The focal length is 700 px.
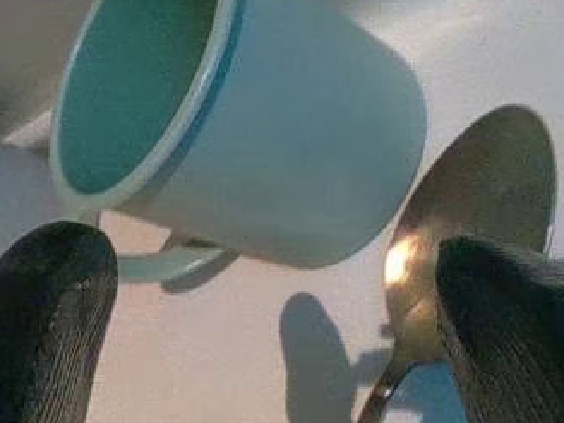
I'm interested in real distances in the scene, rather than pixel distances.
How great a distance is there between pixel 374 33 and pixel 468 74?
0.140 feet

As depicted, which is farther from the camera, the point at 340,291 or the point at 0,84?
the point at 0,84

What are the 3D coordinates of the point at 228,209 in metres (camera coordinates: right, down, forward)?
(-0.014, 0.000, 0.183)

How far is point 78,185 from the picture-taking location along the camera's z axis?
19.0cm

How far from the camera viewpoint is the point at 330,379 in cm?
20.7

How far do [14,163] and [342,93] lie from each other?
201 mm

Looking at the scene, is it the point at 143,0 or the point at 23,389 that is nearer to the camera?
the point at 23,389

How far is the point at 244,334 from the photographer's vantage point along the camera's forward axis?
24.1 cm

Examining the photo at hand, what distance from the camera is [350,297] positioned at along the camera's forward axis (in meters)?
0.210

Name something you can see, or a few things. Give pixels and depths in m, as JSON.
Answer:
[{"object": "spoon", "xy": [482, 182], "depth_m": 0.182}, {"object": "green mug", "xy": [232, 119], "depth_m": 0.163}]

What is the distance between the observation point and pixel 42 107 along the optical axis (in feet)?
1.135

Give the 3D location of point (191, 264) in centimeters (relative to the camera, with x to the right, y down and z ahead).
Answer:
(-3.2, 1.8, 24.0)

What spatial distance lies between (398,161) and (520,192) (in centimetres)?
3.6

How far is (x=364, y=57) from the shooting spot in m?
0.196

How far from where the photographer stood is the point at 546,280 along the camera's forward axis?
8.6 cm

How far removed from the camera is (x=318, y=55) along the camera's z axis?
180mm

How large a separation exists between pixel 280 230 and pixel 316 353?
0.140 feet

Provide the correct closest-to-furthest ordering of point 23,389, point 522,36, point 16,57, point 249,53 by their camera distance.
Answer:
point 23,389 → point 249,53 → point 522,36 → point 16,57
